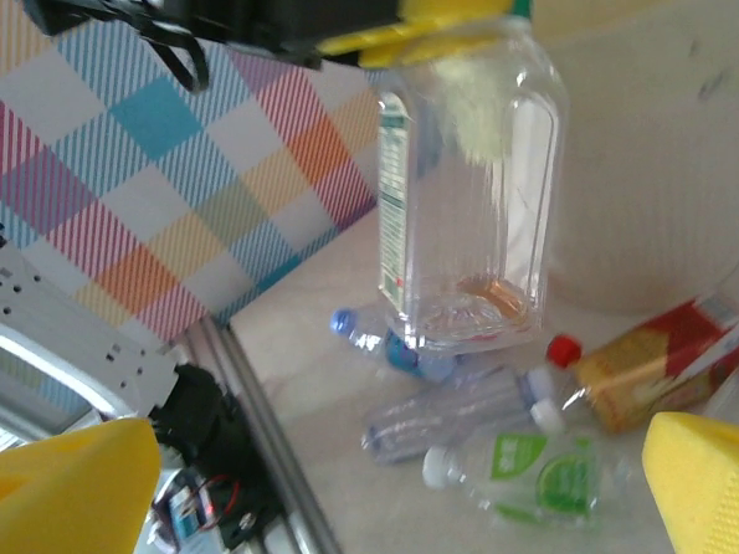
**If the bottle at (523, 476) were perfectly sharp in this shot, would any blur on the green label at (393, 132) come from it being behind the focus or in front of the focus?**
in front of the focus

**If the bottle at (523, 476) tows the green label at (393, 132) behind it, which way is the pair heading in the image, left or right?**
right

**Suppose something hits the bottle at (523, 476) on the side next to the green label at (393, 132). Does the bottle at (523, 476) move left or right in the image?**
right

